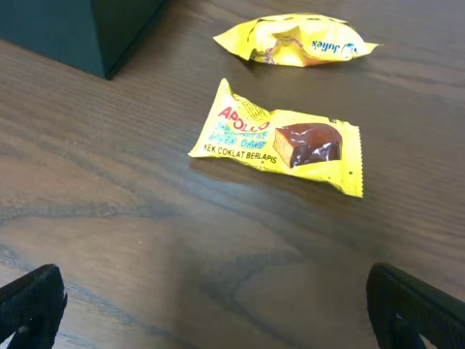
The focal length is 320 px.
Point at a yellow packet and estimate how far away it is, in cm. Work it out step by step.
Location: (297, 144)
Edge pixels: (208, 117), (360, 154)
Size in pixels = √((360 − 208)² + (154 − 117)²) = 156 px
Real size ≈ 10.2 cm
Distance = focal length × real size ÷ size in pixels = 320 × 10.2 ÷ 156 = 20.9 cm
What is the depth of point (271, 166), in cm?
20.0
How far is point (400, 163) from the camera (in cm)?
23.1
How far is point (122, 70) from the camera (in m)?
0.235
